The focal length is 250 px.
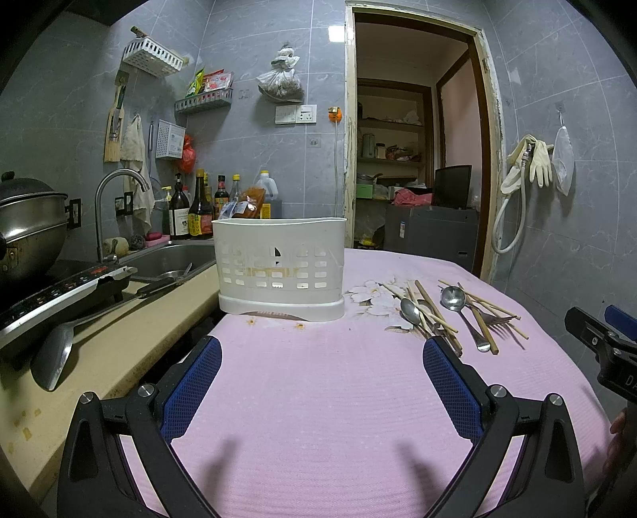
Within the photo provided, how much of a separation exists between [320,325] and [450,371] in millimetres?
234

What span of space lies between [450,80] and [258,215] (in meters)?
1.96

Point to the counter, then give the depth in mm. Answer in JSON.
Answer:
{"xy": [120, 351], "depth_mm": 198}

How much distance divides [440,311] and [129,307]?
1.614 ft

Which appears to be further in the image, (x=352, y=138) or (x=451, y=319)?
(x=352, y=138)

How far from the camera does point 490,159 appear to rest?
0.89 meters

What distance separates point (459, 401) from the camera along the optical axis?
6.8cm

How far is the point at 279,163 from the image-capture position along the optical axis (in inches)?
36.91

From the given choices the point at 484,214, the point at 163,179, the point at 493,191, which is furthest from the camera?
the point at 484,214

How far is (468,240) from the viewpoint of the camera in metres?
1.33

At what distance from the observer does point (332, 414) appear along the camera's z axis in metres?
0.17

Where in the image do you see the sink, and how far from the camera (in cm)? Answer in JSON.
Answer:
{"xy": [171, 259], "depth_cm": 77.1}

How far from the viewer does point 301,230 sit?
0.29 meters

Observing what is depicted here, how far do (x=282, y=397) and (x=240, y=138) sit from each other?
1.04 meters

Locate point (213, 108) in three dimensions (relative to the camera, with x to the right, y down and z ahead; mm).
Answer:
(-491, -734, 870)

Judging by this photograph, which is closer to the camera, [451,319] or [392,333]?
[392,333]

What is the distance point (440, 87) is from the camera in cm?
156.8

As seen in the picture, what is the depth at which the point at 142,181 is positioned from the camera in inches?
19.23

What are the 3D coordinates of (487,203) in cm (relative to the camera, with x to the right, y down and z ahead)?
(82.4, -32.0, 96.8)
